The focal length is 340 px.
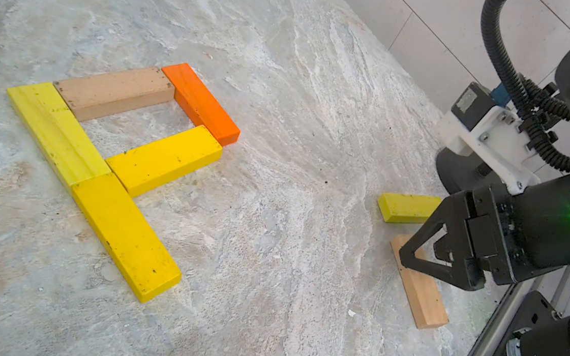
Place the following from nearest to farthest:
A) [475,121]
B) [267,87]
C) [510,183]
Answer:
1. [510,183]
2. [475,121]
3. [267,87]

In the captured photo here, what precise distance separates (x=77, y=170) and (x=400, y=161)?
34.4 cm

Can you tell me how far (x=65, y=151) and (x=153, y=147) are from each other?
5.8cm

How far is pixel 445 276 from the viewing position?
261 millimetres

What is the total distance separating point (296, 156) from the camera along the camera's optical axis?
366mm

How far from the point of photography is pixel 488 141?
27.6 centimetres

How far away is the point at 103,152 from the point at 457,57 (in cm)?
57.2

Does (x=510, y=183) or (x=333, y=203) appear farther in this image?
(x=333, y=203)

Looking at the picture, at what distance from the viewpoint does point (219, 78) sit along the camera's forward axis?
1.293 feet

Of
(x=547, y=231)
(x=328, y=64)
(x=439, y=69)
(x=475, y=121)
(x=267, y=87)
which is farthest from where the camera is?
(x=439, y=69)

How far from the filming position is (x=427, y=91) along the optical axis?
0.654m

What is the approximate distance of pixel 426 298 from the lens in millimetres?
304

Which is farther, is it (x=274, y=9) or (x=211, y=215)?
(x=274, y=9)

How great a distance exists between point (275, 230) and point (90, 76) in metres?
0.206

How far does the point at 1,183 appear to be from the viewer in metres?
0.248

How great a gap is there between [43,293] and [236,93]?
0.817ft

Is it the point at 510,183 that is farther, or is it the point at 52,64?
the point at 52,64

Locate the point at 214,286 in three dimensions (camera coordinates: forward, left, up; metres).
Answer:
(0.253, 0.052, -0.077)

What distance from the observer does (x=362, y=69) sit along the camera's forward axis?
0.532 meters

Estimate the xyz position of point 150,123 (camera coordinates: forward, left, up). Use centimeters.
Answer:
(32.4, 11.7, 4.2)

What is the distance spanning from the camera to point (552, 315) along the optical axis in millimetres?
352

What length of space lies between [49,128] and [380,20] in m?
0.603

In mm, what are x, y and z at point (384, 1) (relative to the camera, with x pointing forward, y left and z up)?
(676, -190, 305)
